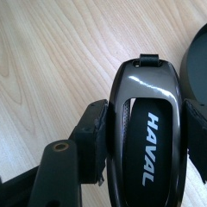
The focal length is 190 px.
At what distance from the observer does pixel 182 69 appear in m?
0.21

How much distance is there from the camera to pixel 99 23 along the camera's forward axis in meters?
0.25

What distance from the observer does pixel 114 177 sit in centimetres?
8.6

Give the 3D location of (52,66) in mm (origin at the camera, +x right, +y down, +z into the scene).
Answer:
(-60, -46, 239)

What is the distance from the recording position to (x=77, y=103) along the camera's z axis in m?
0.22

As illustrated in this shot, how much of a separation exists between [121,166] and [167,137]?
25mm

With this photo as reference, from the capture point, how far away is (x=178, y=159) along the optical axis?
3.16 inches

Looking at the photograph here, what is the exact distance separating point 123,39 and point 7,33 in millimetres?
148

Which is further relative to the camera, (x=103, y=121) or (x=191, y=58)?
(x=191, y=58)

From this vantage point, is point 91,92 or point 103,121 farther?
point 91,92

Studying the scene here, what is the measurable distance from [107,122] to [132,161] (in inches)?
0.86

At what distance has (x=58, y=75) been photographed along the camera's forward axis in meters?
0.23

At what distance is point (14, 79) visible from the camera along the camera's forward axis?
24.0 cm

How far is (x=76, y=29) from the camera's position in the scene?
247 mm

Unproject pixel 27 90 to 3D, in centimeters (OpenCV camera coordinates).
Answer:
(-8.9, -1.6, 23.5)

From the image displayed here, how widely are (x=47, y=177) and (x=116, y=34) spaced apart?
0.708 feet

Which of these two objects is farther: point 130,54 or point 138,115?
point 130,54
